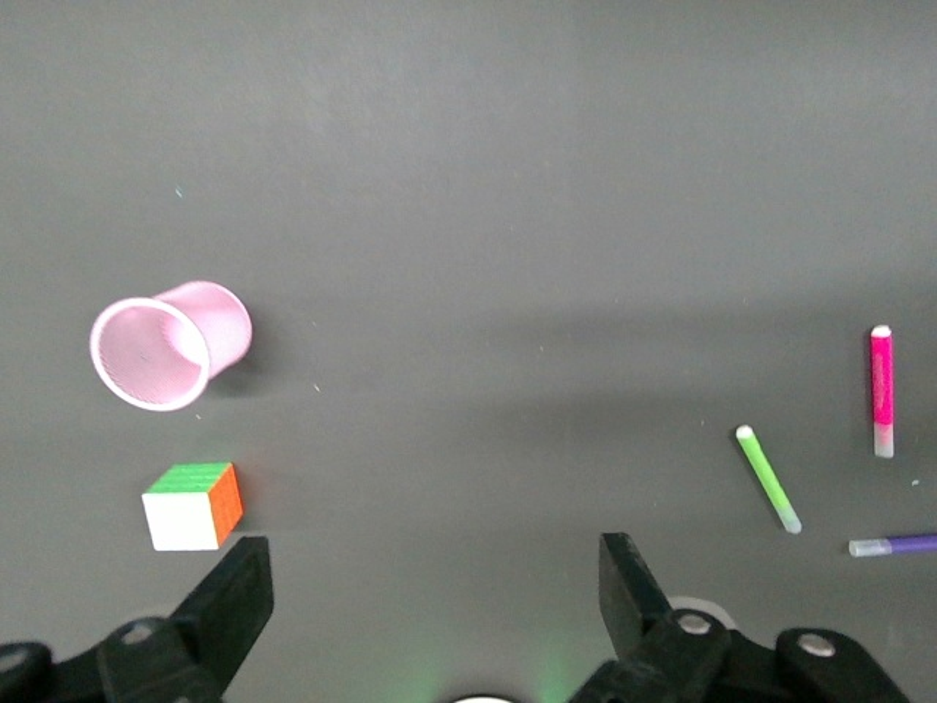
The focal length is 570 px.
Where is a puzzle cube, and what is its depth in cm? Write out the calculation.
Pixel: (192, 504)
Opposite edges: (191, 463), (195, 549)
Size in pixels = √((195 - 191)² + (549 - 463)²) = 86 px
Real size ≈ 8.4 cm
Distance = focal length × real size / size in pixels = 570 × 8.4 / 86 = 55.7 cm
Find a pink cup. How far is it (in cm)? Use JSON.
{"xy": [167, 343], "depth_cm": 51.5}
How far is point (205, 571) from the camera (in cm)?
60.8
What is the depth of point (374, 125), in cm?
47.1
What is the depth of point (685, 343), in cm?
52.5
